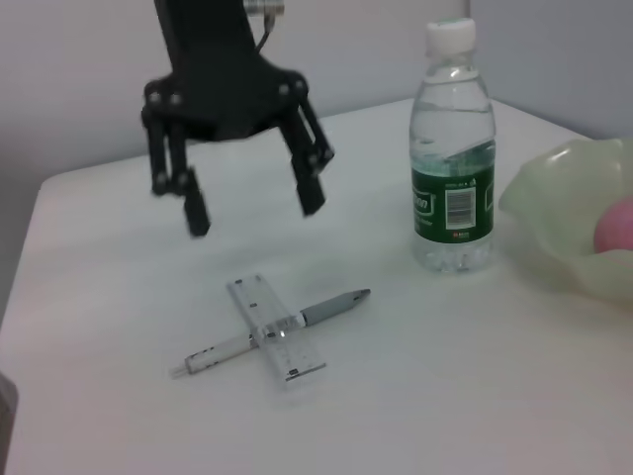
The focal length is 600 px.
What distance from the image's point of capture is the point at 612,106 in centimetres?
62.6

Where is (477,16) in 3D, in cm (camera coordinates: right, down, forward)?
(20.6, -29.7, 80.7)

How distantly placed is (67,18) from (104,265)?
0.349m

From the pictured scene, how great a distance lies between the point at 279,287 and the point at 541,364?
199mm

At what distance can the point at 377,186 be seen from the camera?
2.010 ft

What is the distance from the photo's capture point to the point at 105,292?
49.0cm

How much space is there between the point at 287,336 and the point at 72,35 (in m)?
0.520

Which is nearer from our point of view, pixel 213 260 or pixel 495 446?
pixel 495 446

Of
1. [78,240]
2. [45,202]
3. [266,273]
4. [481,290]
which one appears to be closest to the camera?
[481,290]

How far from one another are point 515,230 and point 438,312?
0.132 meters

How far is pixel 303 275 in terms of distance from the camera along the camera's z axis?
18.73 inches

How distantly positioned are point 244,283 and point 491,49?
1.693 feet

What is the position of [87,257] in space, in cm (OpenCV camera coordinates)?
(-21.4, 1.7, 54.8)

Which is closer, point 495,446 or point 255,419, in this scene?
point 495,446

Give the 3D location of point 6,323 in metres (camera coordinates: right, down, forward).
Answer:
(-0.244, 0.065, 0.467)

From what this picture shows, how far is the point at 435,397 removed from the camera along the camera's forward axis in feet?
1.124

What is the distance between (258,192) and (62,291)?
220 millimetres

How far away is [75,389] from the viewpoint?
1.270 ft

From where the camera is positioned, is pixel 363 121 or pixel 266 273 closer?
pixel 266 273

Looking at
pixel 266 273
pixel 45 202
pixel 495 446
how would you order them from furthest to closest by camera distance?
1. pixel 45 202
2. pixel 266 273
3. pixel 495 446

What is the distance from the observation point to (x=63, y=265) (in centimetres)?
53.9

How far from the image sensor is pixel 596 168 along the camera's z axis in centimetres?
48.5

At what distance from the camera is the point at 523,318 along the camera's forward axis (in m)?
0.397
